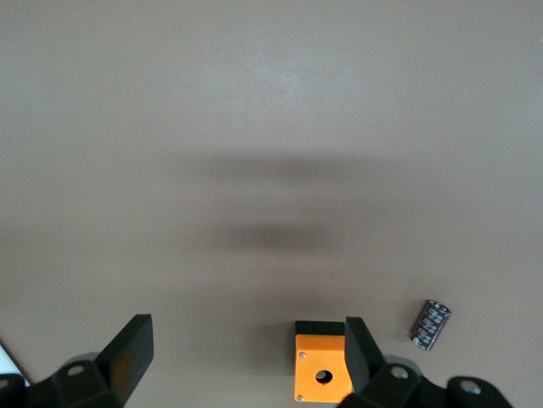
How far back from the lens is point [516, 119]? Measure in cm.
38.7 centimetres

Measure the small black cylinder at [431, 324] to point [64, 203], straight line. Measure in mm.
509 millimetres

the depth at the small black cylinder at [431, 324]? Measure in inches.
17.0 inches

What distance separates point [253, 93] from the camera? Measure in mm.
387 millimetres

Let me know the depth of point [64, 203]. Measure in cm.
42.7 centimetres

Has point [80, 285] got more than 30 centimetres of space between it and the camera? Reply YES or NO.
YES

